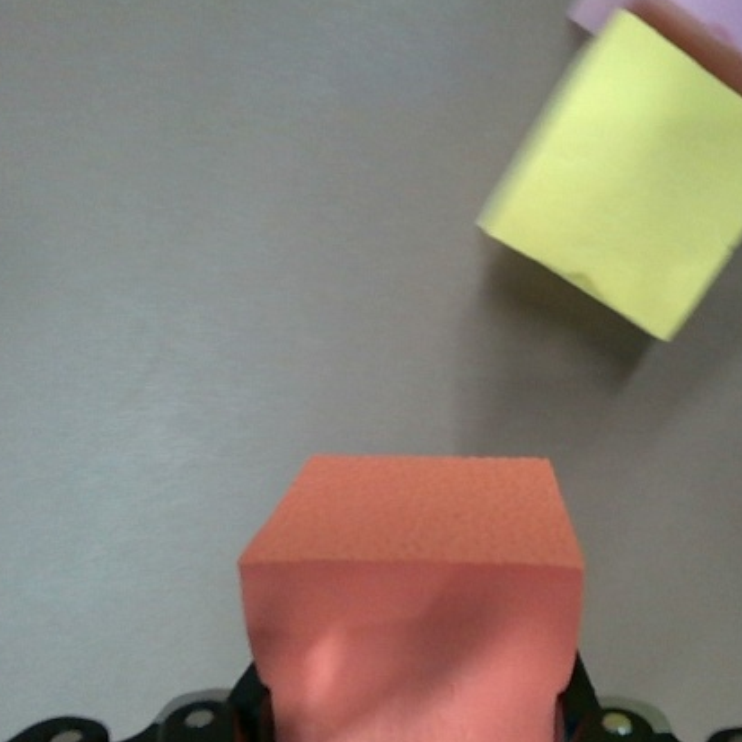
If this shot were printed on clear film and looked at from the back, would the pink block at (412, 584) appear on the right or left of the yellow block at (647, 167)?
right

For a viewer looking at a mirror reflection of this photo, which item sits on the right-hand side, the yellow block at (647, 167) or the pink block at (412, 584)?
the pink block

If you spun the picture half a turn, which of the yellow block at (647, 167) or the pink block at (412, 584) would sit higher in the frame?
the pink block

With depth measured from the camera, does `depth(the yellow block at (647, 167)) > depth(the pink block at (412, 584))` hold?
yes

